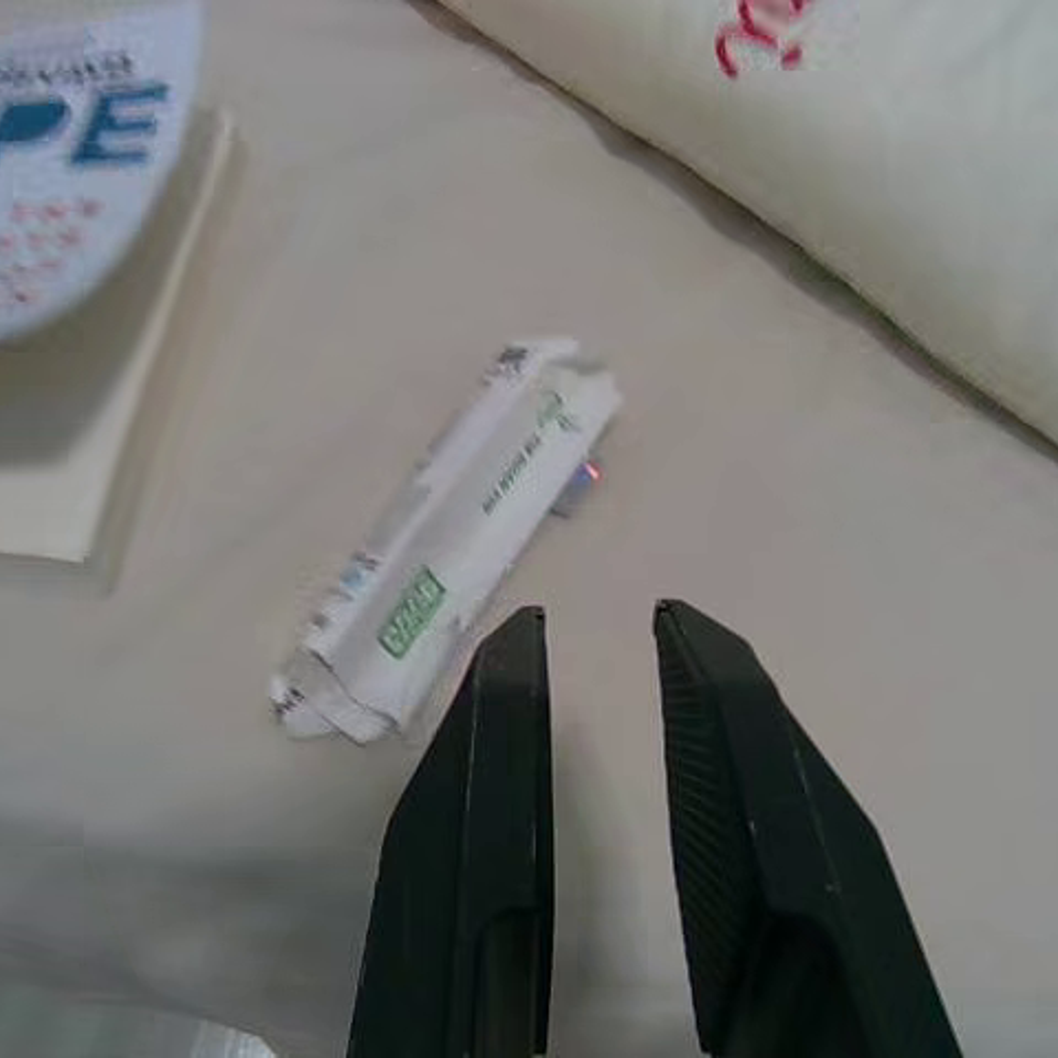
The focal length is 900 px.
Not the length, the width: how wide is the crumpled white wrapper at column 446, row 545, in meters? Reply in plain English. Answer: Measured across, the crumpled white wrapper at column 446, row 545 comes to 0.033 meters.
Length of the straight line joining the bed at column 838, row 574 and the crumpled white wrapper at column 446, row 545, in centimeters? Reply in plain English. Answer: Measured point to point, the bed at column 838, row 574 and the crumpled white wrapper at column 446, row 545 are 11.3 centimeters apart.
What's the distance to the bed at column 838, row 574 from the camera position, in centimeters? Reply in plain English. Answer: In this image, the depth of the bed at column 838, row 574 is roughly 25.3 centimeters.
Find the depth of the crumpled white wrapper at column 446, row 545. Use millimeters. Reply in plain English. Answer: The depth of the crumpled white wrapper at column 446, row 545 is 222 millimeters.
